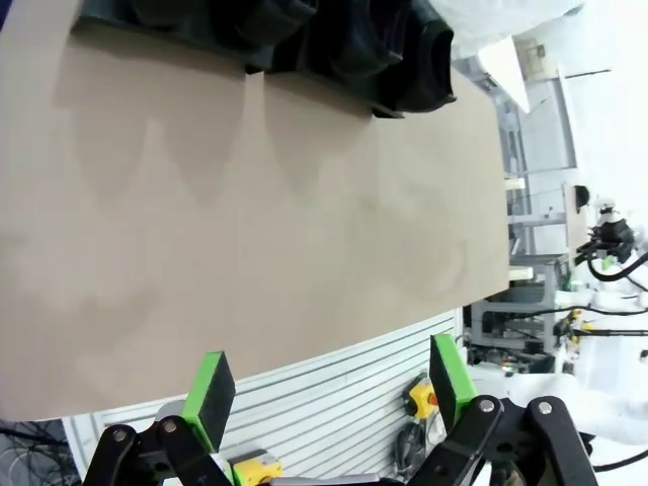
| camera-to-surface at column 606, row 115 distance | 2525 mm |
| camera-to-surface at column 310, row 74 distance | 409 mm |
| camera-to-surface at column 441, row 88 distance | 445 mm |
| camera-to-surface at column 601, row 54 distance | 2460 mm |
